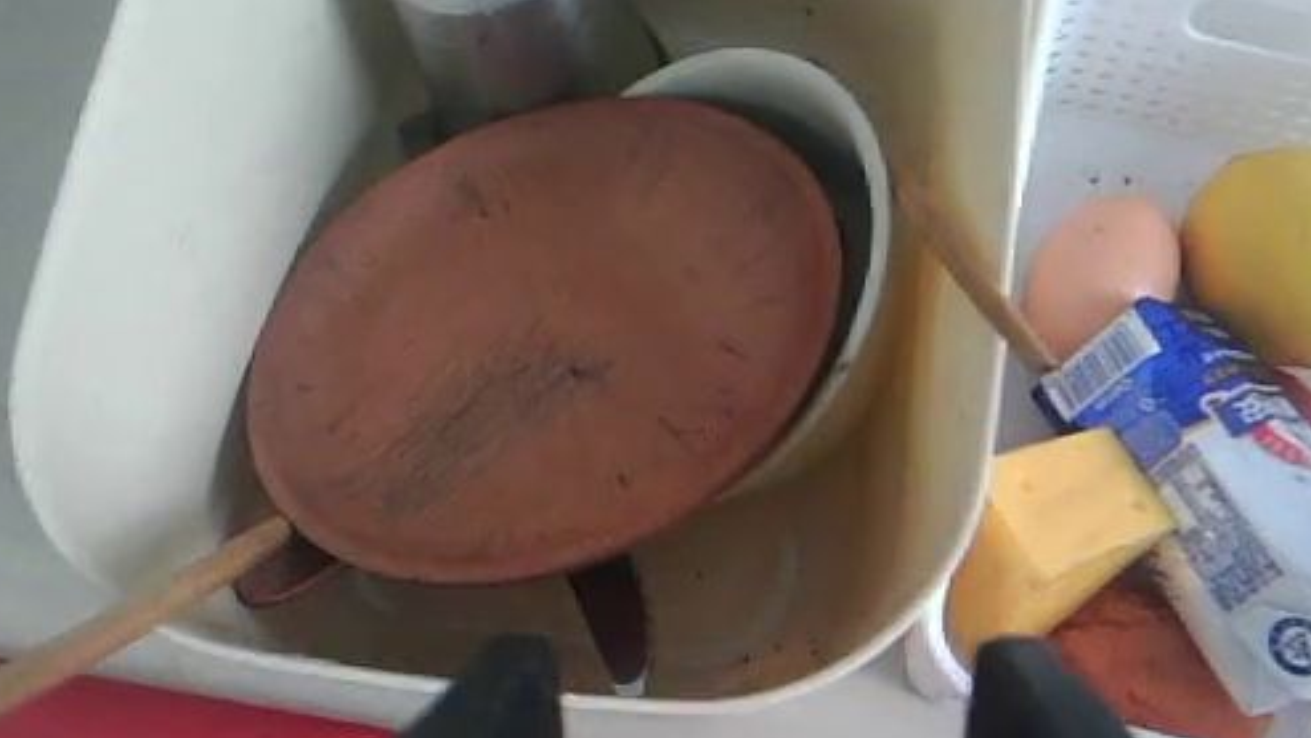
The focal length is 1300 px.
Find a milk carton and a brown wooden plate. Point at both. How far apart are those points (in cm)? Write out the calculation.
Milk carton: pixel (1256, 513), depth: about 31.4 cm
Brown wooden plate: pixel (548, 338), depth: about 31.8 cm
Gap across the image: about 17.5 cm
Depth gap = 31.8 - 31.4 = 0.4 cm
Total distance = sqrt(gap across the image^2 + depth gap^2) = sqrt(17.5^2 + 0.4^2) = 17.5 cm
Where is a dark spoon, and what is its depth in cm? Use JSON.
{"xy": [611, 614], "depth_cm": 28.2}
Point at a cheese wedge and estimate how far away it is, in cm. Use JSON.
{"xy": [1057, 540], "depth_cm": 30.5}
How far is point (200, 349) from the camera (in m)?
0.300
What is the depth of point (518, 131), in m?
0.354
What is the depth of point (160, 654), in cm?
34.8
